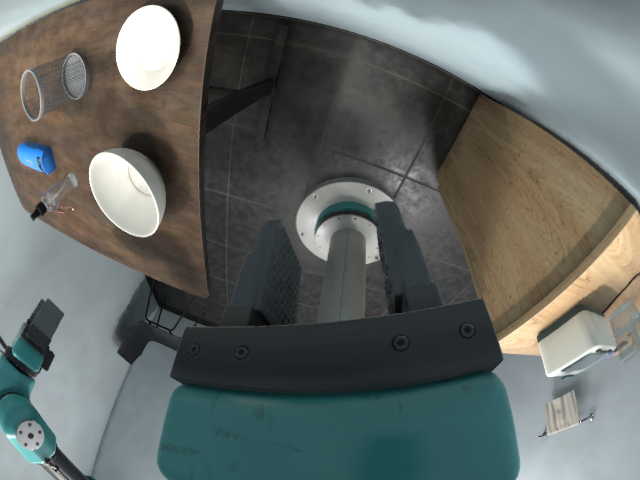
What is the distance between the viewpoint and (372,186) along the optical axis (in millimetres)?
1088

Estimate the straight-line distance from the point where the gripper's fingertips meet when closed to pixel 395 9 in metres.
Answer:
0.271

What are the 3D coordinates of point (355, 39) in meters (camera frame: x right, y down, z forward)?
(0.129, -0.726, 0.719)

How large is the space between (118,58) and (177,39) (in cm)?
10.1

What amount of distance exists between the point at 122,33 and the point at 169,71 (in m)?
0.100

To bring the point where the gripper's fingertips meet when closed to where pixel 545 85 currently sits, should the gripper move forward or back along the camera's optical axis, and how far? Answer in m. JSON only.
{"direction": "forward", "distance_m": 0.022}

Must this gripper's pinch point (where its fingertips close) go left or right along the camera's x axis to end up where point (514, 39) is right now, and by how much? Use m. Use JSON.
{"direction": "right", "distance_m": 0.135}

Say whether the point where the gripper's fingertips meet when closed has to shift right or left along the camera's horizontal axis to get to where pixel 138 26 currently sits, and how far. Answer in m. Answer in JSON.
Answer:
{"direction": "left", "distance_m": 0.223}

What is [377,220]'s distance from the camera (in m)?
0.108

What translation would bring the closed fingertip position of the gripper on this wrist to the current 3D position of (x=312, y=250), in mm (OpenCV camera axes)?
(-49, 58, 1273)

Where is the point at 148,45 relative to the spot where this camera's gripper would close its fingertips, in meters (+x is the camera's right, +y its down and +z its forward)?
(-0.214, -0.234, 0.063)

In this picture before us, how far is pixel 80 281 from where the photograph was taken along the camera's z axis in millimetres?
1074

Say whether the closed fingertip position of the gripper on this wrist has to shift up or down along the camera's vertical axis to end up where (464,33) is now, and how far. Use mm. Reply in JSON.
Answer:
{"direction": "up", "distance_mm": 204}

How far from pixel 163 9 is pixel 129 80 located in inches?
4.05

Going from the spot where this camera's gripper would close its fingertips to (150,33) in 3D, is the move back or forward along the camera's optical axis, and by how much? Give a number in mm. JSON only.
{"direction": "forward", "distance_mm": 52}

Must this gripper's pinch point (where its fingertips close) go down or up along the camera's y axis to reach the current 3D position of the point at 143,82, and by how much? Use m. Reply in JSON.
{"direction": "up", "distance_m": 0.193}

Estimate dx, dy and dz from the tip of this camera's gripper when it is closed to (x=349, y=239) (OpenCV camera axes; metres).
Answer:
(0.119, -0.002, 0.956)

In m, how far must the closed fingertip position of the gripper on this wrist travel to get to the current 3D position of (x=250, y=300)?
0.059

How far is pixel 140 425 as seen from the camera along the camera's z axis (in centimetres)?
143.7

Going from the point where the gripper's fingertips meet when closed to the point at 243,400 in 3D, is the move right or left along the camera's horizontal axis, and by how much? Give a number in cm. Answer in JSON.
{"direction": "left", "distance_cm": 2.7}
